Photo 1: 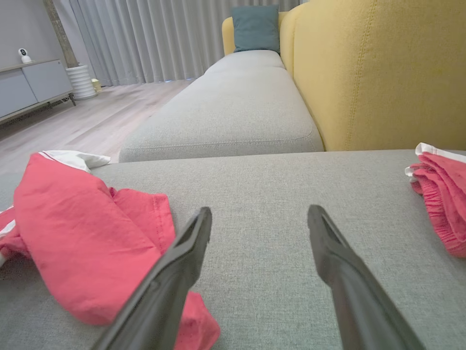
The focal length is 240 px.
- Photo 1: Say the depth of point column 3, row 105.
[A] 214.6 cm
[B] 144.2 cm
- A
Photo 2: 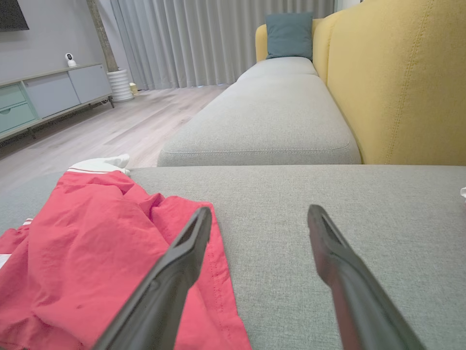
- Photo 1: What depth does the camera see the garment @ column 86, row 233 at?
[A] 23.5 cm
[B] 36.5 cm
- A
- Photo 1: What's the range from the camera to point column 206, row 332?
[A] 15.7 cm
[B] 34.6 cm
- A
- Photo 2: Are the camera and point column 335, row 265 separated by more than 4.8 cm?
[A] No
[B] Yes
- B
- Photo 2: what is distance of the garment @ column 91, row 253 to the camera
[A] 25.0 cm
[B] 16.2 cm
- A
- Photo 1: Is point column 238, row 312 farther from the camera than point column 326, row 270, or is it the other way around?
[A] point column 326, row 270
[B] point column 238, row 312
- B
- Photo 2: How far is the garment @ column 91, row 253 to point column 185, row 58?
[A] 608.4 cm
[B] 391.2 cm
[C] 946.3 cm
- B
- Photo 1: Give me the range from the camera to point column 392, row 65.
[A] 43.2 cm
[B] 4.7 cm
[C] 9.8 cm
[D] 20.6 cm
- A
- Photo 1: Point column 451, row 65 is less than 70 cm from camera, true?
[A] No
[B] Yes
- B
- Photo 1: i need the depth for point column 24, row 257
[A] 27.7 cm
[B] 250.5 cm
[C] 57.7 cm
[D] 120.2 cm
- A
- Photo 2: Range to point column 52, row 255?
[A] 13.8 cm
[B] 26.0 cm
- B
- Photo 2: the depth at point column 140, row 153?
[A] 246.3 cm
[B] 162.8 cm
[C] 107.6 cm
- B
